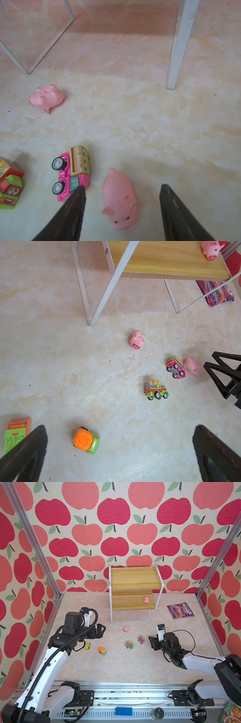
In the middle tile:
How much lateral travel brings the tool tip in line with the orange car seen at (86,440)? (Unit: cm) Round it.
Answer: I need to move sideways to line up with the orange car seen at (86,440), and the move is 5 cm left.
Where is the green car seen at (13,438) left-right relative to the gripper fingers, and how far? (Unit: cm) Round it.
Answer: Measured left/right from the fingertips, the green car seen at (13,438) sits 15 cm left.
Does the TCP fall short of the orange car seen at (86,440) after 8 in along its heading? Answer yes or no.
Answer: no
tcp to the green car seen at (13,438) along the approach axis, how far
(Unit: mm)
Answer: The remaining forward travel before the fingers are even with the green car seen at (13,438) is 78 mm.
